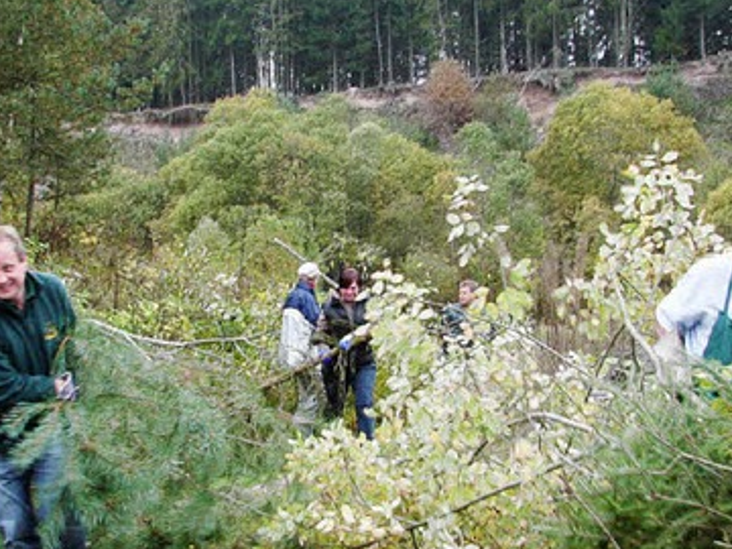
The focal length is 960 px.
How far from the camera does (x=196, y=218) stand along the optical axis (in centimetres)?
3584

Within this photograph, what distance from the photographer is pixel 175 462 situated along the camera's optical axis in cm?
418

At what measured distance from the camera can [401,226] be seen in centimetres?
3728

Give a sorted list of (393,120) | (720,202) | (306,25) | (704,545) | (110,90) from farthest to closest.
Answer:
(306,25)
(393,120)
(720,202)
(110,90)
(704,545)

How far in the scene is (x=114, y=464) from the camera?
12.7ft

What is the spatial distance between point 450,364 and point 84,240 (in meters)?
9.40

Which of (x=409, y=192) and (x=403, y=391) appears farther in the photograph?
(x=409, y=192)

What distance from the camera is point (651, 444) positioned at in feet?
9.28

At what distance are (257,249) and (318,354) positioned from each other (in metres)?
10.2

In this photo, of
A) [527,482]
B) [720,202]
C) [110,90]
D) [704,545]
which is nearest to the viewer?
[704,545]

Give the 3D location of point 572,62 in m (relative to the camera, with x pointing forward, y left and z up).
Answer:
(66.30, -13.67, 14.15)

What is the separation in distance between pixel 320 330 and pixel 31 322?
12.0 ft

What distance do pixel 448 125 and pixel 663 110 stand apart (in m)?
15.2

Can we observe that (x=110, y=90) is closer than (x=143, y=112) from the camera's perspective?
Yes

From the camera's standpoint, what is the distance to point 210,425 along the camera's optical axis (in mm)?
4266

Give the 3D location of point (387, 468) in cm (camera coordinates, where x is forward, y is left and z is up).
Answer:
(461, -10, -93)

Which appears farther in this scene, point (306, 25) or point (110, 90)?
point (306, 25)

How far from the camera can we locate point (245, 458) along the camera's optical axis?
196 inches

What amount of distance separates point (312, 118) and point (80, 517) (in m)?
44.0

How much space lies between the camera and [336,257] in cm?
2874

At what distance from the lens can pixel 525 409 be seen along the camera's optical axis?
4.06 meters

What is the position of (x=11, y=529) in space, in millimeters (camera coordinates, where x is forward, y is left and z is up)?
(3804, 1451, -1045)

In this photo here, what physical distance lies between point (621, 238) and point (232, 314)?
624cm
